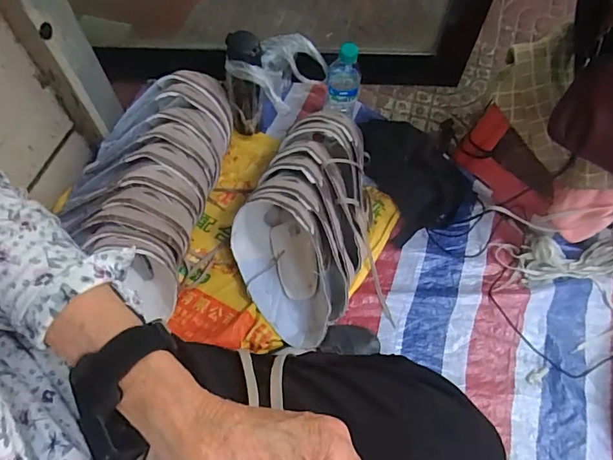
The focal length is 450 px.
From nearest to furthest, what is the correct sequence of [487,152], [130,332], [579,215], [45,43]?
[130,332] → [45,43] → [579,215] → [487,152]

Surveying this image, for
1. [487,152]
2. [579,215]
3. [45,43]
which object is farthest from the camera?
[487,152]

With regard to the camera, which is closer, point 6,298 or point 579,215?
point 6,298

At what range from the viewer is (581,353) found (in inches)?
32.15

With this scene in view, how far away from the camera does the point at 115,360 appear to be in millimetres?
254

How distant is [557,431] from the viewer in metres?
0.751

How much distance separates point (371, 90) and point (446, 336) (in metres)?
0.610

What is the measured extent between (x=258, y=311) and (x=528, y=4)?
1.258m

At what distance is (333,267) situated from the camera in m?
0.766

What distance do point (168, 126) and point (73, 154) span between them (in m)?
0.212

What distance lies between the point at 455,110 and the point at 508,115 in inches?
12.86

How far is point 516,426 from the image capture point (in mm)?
749

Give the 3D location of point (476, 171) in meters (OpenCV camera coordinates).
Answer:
(0.345, -0.119, 0.917)

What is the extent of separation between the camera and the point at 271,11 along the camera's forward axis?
1.174m

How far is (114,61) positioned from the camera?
94.1 cm

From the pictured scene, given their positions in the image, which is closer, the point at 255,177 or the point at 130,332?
the point at 130,332

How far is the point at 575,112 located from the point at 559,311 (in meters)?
0.386

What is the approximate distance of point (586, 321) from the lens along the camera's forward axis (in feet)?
2.766

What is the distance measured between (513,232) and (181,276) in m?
0.644

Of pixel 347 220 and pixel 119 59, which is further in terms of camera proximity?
pixel 119 59

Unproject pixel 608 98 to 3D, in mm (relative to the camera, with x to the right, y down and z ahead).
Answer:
(406, -177, 608)

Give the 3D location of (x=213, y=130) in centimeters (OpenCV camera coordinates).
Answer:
(-17.8, -19.1, 86.4)

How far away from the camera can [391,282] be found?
85.6cm
